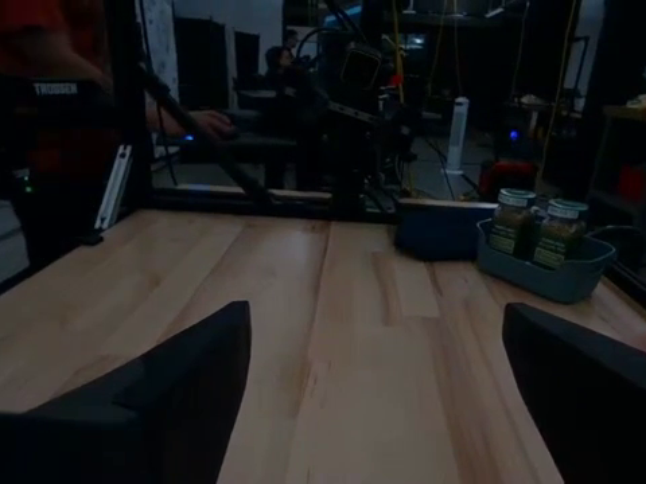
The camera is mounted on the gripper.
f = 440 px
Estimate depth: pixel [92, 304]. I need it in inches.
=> 18.4 in.
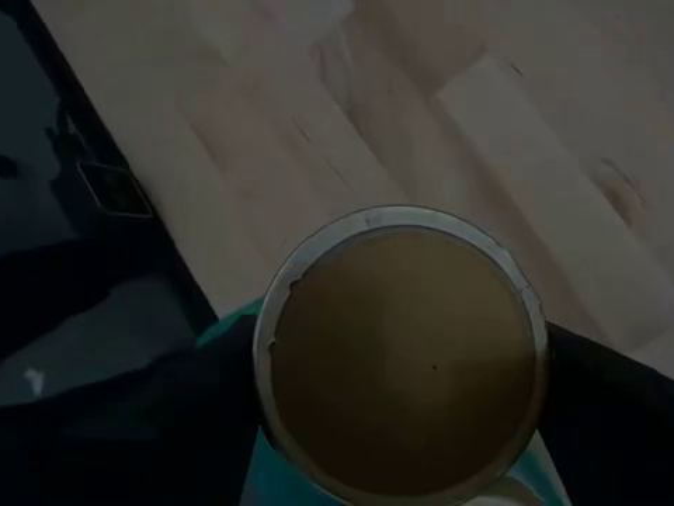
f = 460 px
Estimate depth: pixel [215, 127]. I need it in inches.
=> 12.8 in.
